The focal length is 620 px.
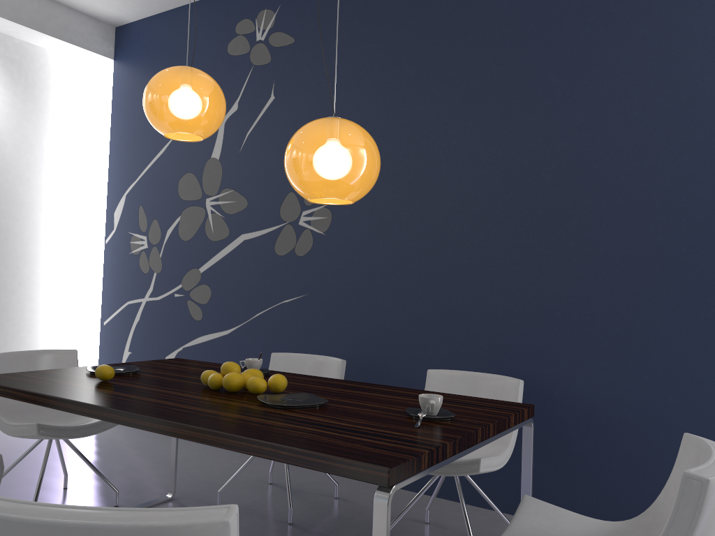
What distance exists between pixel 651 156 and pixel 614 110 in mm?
314

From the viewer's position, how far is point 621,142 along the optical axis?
3189 millimetres

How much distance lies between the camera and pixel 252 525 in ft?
10.2

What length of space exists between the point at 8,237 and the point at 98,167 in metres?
1.08

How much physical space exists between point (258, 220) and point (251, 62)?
47.3 inches

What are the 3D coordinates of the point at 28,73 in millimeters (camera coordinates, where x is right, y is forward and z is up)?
(-2783, 5234, 1644)

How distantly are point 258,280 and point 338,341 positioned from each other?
0.83 meters

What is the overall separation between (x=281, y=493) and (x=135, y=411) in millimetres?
1841

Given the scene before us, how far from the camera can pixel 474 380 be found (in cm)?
316

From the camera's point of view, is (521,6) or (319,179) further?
(521,6)

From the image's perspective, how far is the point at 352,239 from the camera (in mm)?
4070

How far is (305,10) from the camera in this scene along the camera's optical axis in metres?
4.39

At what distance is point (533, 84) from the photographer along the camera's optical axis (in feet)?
11.3

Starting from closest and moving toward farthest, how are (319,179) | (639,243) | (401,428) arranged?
(401,428)
(319,179)
(639,243)

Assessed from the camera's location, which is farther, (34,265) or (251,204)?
(34,265)

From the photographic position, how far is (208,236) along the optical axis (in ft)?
15.8

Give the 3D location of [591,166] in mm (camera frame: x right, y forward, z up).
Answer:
(1232, 3266, 536)

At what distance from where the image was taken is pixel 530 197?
3.44 meters

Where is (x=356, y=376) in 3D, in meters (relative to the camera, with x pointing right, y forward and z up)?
(-0.01, 4.00, -0.70)

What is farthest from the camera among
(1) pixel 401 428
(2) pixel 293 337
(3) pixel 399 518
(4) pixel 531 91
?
(2) pixel 293 337

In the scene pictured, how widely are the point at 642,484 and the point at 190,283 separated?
3.42 m

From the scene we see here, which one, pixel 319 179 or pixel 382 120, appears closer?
pixel 319 179

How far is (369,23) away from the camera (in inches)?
161
